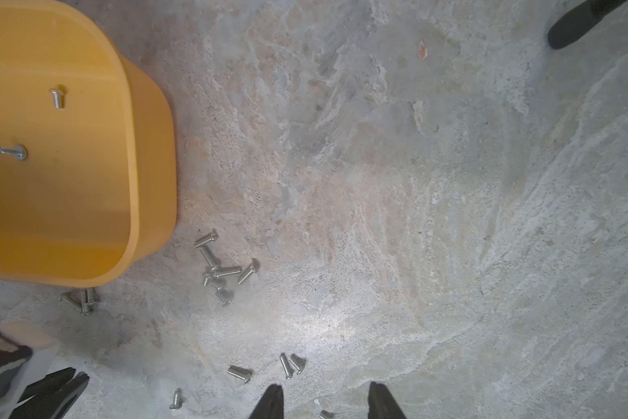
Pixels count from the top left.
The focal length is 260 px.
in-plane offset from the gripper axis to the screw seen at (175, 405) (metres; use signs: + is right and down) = [-0.160, 0.174]
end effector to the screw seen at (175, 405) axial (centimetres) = 11.3
